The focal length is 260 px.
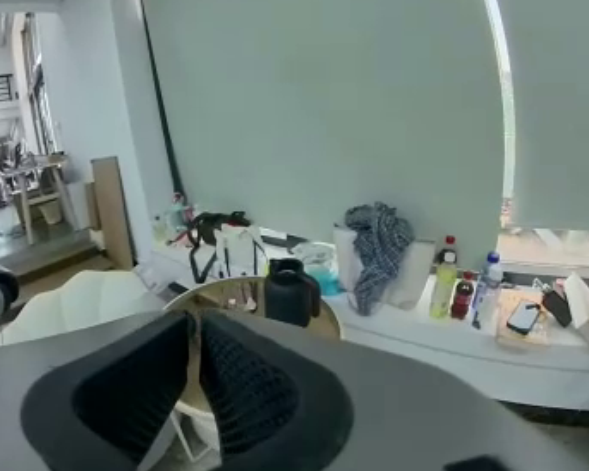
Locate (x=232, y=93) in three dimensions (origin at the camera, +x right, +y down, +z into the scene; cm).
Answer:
(-26.2, -67.7, 111.2)

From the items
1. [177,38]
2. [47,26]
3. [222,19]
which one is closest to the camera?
[222,19]

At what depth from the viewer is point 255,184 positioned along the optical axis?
4.189 feet

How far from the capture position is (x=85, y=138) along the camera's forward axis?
1.709m

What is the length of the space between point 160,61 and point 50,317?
5.287 ft

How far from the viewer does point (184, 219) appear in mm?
1623

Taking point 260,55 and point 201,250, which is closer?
point 260,55

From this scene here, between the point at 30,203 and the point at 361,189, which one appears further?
the point at 30,203

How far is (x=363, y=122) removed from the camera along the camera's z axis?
90.8 centimetres

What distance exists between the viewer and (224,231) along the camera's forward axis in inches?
49.94

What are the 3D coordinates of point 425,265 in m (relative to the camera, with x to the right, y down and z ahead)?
(0.424, 0.103, 0.883)

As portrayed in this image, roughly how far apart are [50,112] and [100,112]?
1.918 meters

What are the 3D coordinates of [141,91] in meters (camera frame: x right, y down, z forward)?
(-0.926, -0.917, 1.289)

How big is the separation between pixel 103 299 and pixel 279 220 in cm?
89.7

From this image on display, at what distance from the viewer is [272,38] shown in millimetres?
905

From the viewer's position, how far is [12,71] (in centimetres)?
309.6

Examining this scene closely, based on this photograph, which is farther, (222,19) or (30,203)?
(30,203)

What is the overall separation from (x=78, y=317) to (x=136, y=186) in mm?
936

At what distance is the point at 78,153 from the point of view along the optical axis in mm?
1909

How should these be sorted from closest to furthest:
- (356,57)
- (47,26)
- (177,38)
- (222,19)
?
(356,57) < (222,19) < (177,38) < (47,26)

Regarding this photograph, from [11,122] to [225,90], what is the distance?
748.0 centimetres

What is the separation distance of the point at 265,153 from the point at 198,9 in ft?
2.821

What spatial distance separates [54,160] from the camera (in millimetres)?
1761
